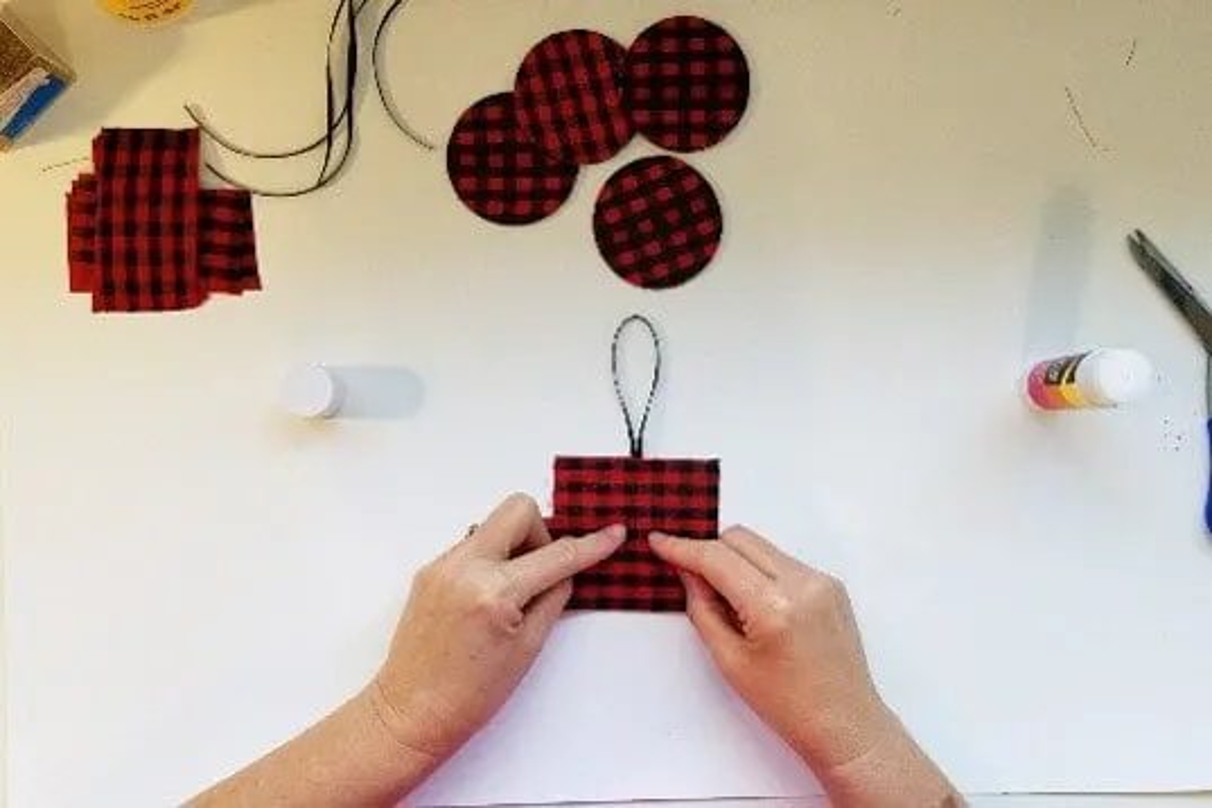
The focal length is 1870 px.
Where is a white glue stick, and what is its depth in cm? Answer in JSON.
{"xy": [1088, 380], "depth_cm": 101.8}
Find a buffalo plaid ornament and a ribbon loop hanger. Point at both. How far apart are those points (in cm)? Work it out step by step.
Buffalo plaid ornament: pixel (635, 508), depth ≈ 107.6 cm
Ribbon loop hanger: pixel (619, 382), depth ≈ 108.3 cm
Gap in the image plane ≈ 7.4 cm
Depth gap = 108.3 - 107.6 = 0.7 cm
Straight-line distance = √(gap in the image plane² + depth gap²) = √(7.4² + 0.7²) = 7.4 cm
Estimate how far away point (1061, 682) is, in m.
1.086
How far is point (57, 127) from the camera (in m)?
1.080
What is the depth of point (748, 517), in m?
1.084
